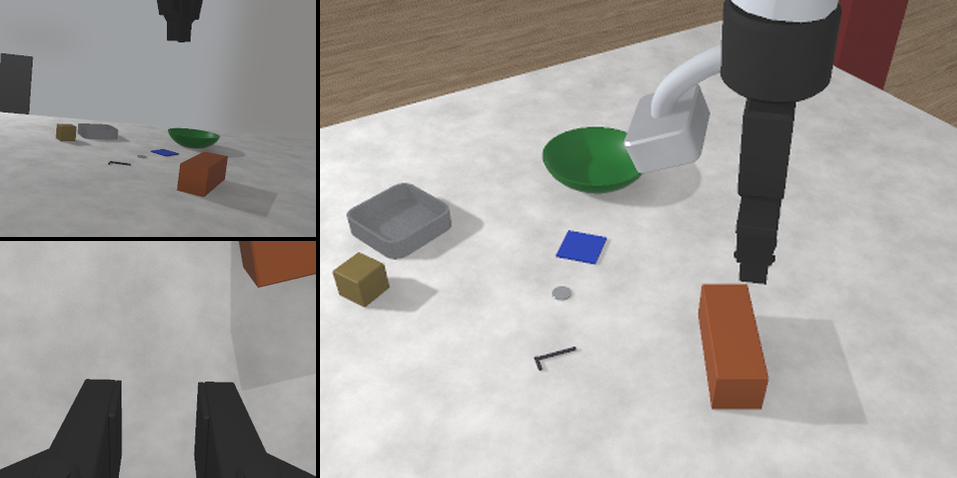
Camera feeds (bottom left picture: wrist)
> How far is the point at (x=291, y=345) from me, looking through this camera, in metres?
0.369 metres
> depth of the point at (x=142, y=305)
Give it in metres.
0.349 metres
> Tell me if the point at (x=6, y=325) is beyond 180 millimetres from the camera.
yes
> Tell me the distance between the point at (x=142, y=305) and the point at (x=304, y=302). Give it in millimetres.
119 millimetres
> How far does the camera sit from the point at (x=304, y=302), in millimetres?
354 millimetres
